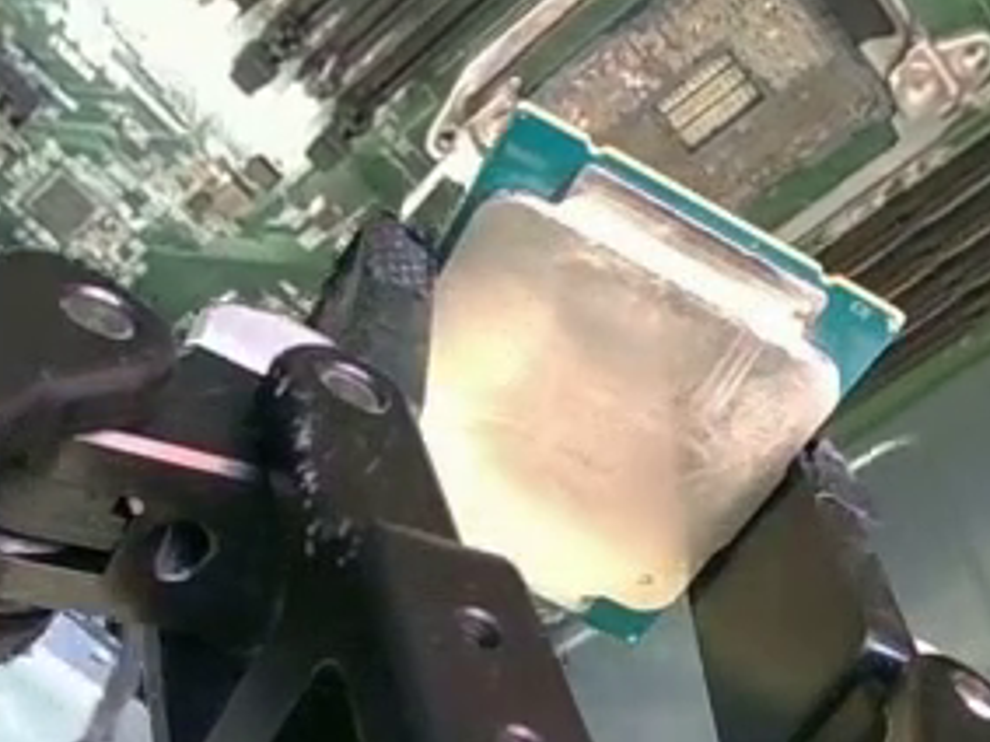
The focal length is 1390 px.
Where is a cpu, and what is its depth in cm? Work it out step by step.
Pixel: (645, 376)
Endpoints: (435, 288), (774, 483)
Apparent span = √((774 - 435)² + (483 - 288)²) = 391 px
Physical span ≈ 4.2 cm
Depth = focal length × physical span / apparent span = 1390 × 4.2 / 391 = 14.9 cm
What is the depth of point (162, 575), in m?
0.106
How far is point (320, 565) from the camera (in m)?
0.093
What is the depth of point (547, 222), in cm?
13.1
